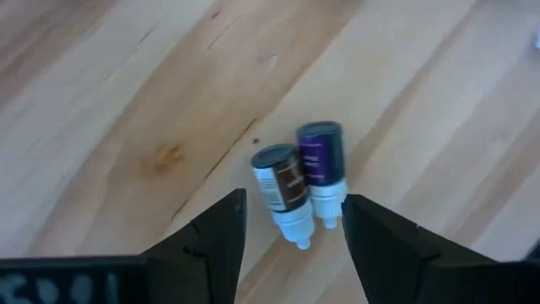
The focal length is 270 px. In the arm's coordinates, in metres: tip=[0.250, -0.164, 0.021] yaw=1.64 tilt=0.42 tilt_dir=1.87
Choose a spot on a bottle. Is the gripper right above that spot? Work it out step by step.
Bottle: pixel (276, 165)
Going straight down, the gripper lands at: (292, 198)
Gap right in the image ≈ -0.007 m
Gap up in the image ≈ 0.015 m
Image right, in the arm's axes = (cos(yaw), sin(yaw)) = (cos(1.64), sin(1.64)) = (-0.069, 0.998)
Image up, in the arm's axes = (-sin(yaw), cos(yaw)) = (-0.998, -0.069)
Move = gap right × image right + gap up × image up = -0.007 × (-0.069, 0.998) + 0.015 × (-0.998, -0.069) = (-0.014, -0.008) m
New position = tip + move = (0.250, -0.164) + (-0.014, -0.008) = (0.236, -0.172) m
Length of the move = √((-0.014)² + (-0.008)²) = 0.016 m
Lined up (within 0.02 m)? 0.016 < 0.02, so yes
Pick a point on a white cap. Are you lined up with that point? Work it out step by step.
White cap: pixel (295, 222)
Going straight down, the gripper lands at: (292, 198)
Gap right in the image ≈ 0.001 m
Gap up in the image ≈ -0.012 m
Image right, in the arm's axes = (cos(yaw), sin(yaw)) = (cos(1.64), sin(1.64)) = (-0.069, 0.998)
Image up, in the arm's axes = (-sin(yaw), cos(yaw)) = (-0.998, -0.069)
Move = gap right × image right + gap up × image up = 0.001 × (-0.069, 0.998) + (-0.012) × (-0.998, -0.069) = (0.012, 0.002) m
New position = tip + move = (0.250, -0.164) + (0.012, 0.002) = (0.262, -0.162) m
Length of the move = √(0.012² + 0.002²) = 0.012 m
Lined up (within 0.02 m)? 0.012 < 0.02, so yes
